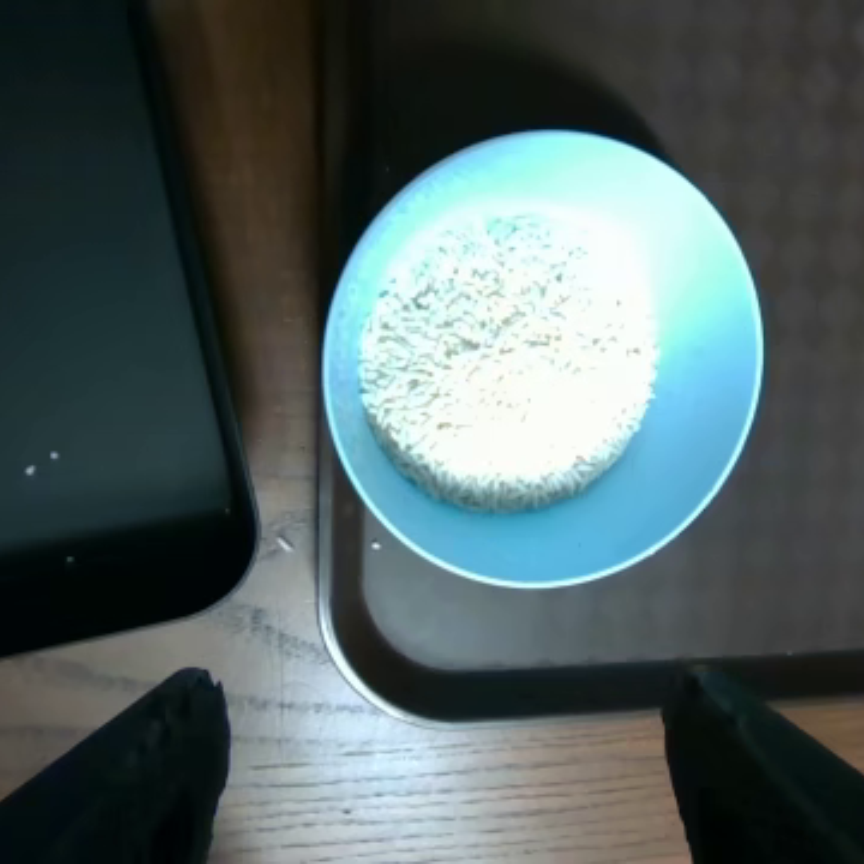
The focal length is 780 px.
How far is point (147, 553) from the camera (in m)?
0.24
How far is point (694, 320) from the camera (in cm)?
23.3
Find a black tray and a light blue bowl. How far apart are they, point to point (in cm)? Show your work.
Black tray: at (843, 584), depth ≈ 29.1 cm
Light blue bowl: at (565, 543), depth ≈ 23.6 cm
Offset in the image plane ≈ 11.6 cm
Depth offset = 29.1 - 23.6 = 5.5 cm
Total distance = sqrt(offset in the image plane^2 + depth offset^2) = sqrt(11.6^2 + 5.5^2) = 12.8 cm
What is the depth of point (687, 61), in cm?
24.6
